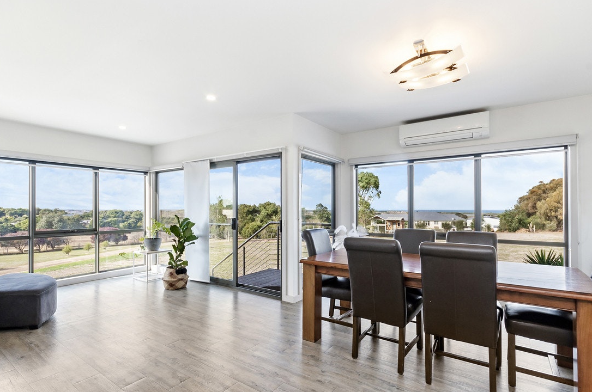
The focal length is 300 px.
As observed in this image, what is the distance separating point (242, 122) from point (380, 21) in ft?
8.99

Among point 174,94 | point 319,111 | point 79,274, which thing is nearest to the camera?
point 174,94

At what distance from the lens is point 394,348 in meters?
2.69

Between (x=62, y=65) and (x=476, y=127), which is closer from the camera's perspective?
(x=62, y=65)

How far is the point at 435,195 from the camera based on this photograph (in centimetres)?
440

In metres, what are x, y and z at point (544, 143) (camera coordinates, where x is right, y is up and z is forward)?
(2.90, 0.61, 3.53)

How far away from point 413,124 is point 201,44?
120 inches

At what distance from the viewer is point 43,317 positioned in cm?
316

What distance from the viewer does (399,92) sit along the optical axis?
3.29 metres

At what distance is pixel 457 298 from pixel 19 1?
3339 millimetres

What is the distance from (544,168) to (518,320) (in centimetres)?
254

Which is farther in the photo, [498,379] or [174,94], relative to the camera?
[174,94]

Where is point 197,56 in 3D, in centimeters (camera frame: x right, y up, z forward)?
(-83, 116, 251)

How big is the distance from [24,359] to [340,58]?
3.67 meters

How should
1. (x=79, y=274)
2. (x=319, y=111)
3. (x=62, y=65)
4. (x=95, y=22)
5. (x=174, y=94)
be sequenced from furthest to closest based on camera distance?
1. (x=79, y=274)
2. (x=319, y=111)
3. (x=174, y=94)
4. (x=62, y=65)
5. (x=95, y=22)

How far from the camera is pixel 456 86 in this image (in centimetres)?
314

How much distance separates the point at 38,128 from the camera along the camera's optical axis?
4510 millimetres

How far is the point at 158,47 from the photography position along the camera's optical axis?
2353 millimetres

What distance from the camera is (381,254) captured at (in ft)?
7.41

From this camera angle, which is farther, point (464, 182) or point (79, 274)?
point (79, 274)

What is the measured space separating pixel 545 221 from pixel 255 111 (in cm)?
384

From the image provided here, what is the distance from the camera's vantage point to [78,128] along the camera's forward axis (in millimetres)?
4664

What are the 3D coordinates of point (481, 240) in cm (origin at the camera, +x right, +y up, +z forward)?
(186, -45, 300)
